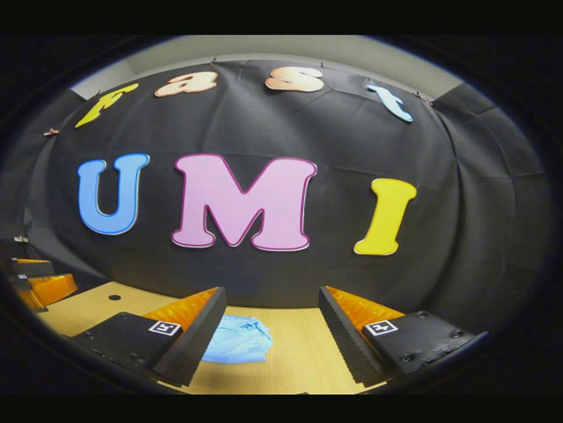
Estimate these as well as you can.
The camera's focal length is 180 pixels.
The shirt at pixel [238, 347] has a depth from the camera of 0.29 meters.
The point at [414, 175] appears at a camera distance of 0.37 meters.
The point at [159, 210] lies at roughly 0.35 meters from the camera.
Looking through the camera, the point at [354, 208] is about 0.39 meters away.
